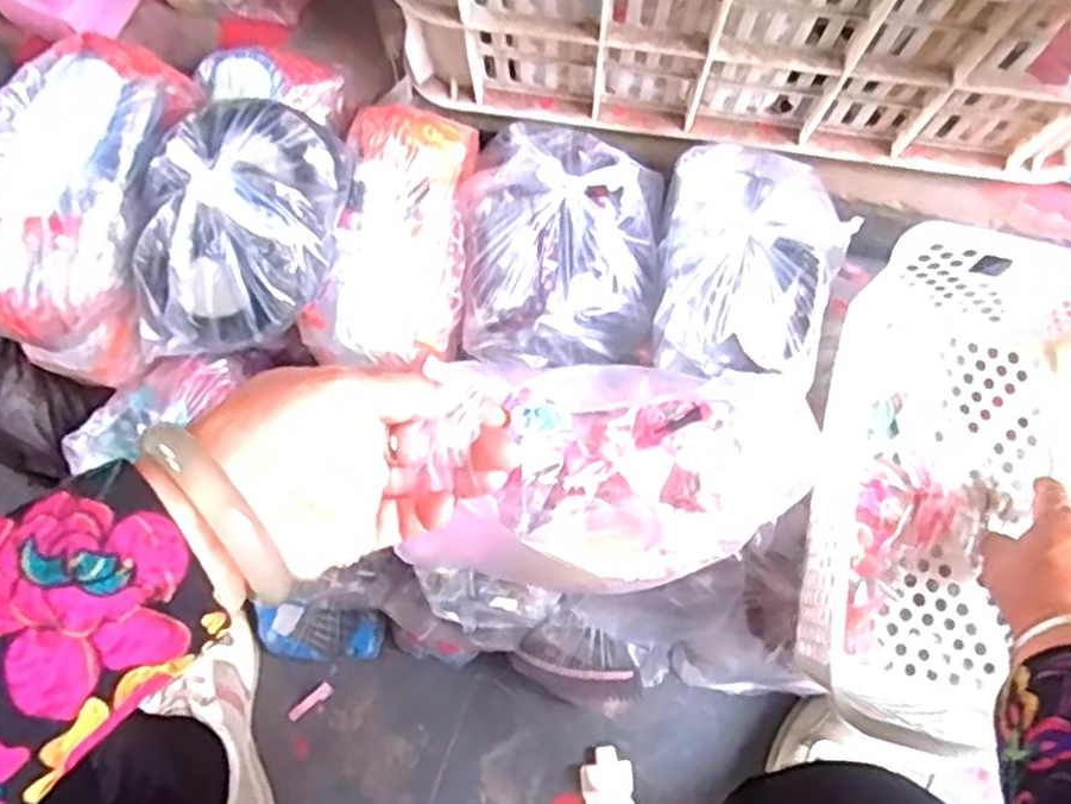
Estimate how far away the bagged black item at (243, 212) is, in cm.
51.5
